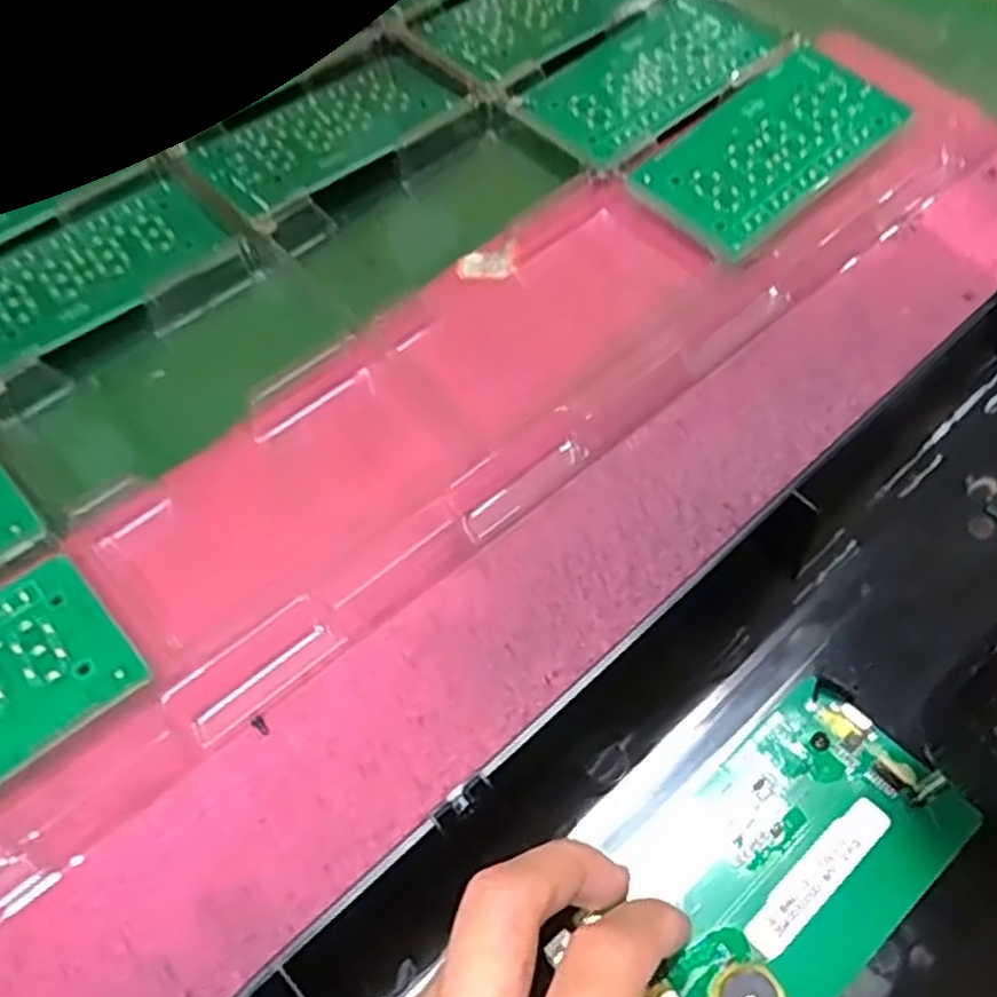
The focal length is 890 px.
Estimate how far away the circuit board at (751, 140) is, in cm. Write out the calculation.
Edges: (674, 226), (859, 75)
Real size ≈ 9.5 cm
Size in pixels = √((859 − 674)² + (226 − 75)²) = 239 px
Distance = focal length × real size ÷ size in pixels = 890 × 9.5 ÷ 239 = 35.4 cm
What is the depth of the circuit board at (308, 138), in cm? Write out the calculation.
Edges: (217, 188), (436, 78)
Real size ≈ 10.3 cm
Size in pixels = √((436 − 217)² + (188 − 78)²) = 245 px
Distance = focal length × real size ÷ size in pixels = 890 × 10.3 ÷ 245 = 37.4 cm
